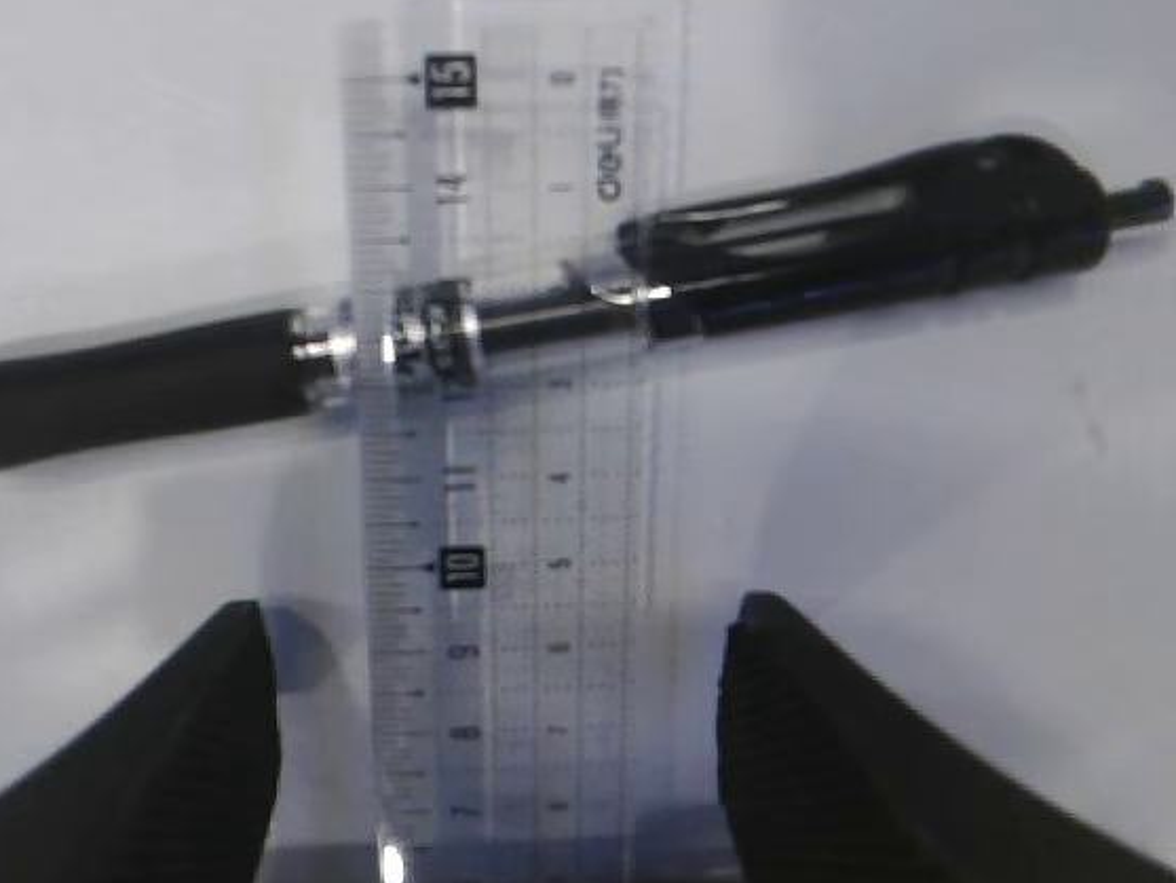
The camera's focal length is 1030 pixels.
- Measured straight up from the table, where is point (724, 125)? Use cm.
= 0.0
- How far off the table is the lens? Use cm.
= 11.5
